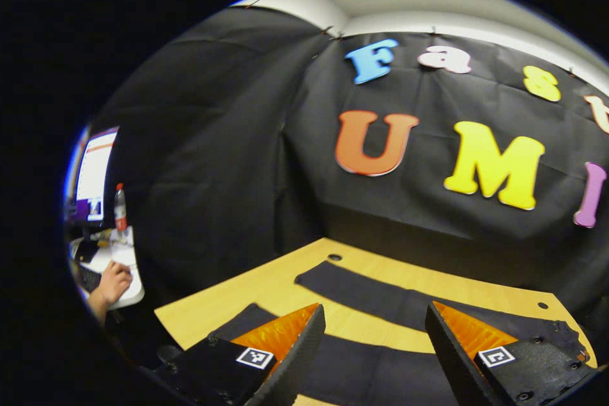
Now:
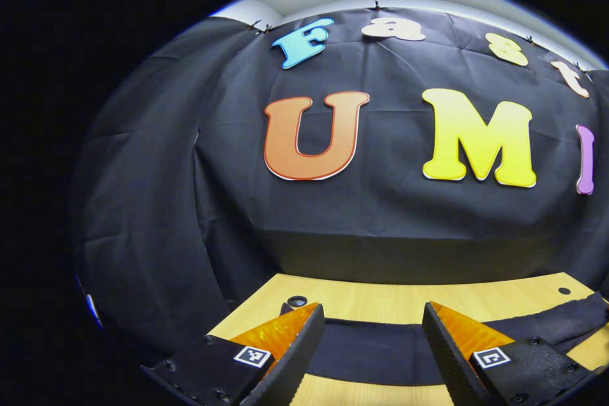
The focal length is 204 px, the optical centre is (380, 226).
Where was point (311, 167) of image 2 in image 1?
[368, 166]
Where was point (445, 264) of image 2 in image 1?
[447, 254]
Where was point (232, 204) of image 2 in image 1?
[303, 180]
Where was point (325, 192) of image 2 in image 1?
[374, 184]
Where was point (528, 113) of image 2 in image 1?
[542, 148]
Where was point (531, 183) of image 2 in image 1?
[530, 207]
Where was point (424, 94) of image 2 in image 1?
[456, 125]
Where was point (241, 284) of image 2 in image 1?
[290, 241]
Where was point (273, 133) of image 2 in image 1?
[345, 136]
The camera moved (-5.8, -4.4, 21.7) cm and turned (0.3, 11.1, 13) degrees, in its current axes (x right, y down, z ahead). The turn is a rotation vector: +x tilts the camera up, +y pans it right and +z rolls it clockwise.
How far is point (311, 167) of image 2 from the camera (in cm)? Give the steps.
Same point in image 1: (368, 166)
Lens distortion: too large to triangulate
Depth by eye ≈ 49.2 cm
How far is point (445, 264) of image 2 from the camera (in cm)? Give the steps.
Same point in image 1: (447, 254)
Lens distortion: too large to triangulate
Depth by eye ≈ 56.1 cm
